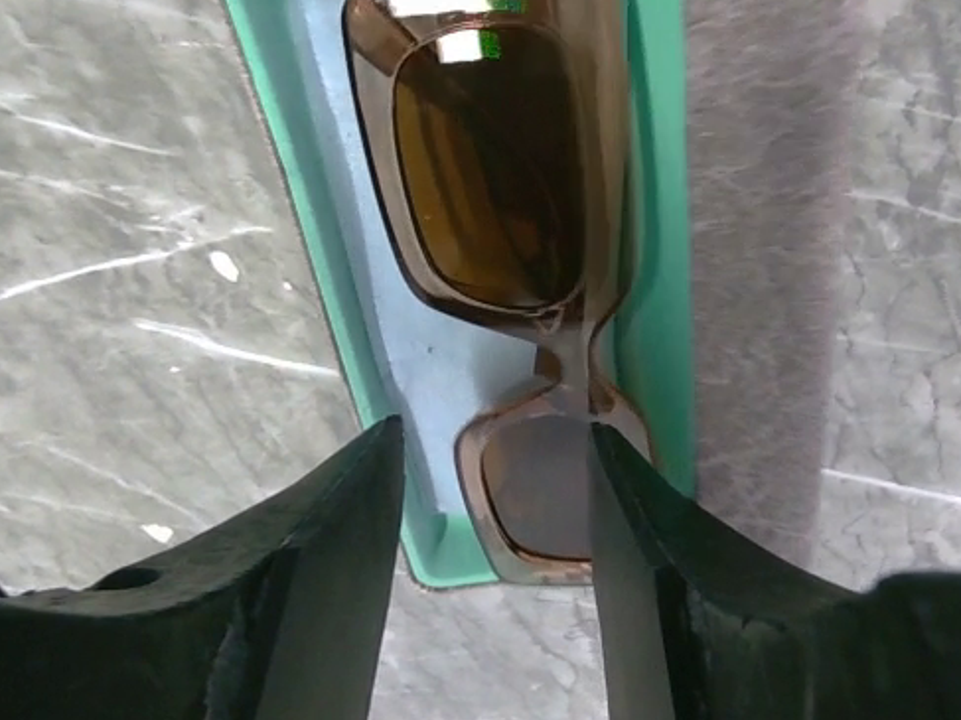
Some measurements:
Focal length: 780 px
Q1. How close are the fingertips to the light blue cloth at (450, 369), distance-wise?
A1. About 32 mm

